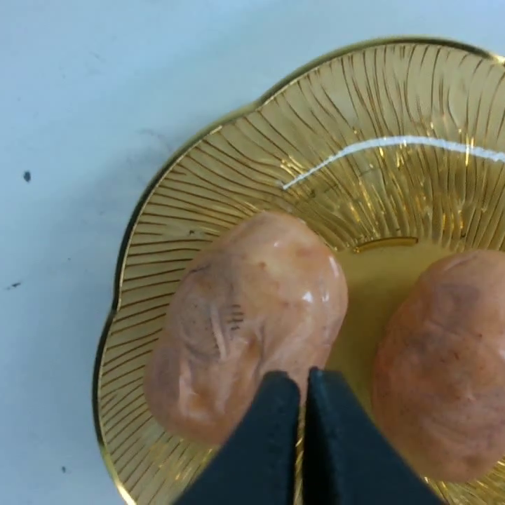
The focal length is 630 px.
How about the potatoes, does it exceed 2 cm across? Yes
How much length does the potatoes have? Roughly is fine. Around 8 cm
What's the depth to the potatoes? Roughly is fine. Around 20 cm
